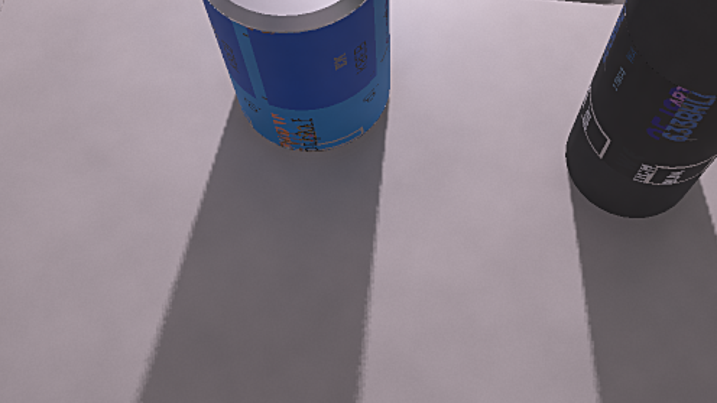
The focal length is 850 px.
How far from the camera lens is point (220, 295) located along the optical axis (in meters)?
0.377

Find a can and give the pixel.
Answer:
(299, 6)

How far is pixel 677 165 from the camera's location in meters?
0.326

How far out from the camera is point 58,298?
380mm

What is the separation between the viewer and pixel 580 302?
368mm

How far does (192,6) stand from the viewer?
434 mm

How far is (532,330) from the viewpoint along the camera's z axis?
0.365m

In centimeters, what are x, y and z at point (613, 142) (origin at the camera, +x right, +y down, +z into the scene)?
(10.2, -2.4, 33.3)

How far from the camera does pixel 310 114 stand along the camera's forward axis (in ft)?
1.185

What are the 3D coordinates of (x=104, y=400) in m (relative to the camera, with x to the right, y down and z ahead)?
(-0.105, 0.083, 0.362)

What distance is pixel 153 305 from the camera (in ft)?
1.235
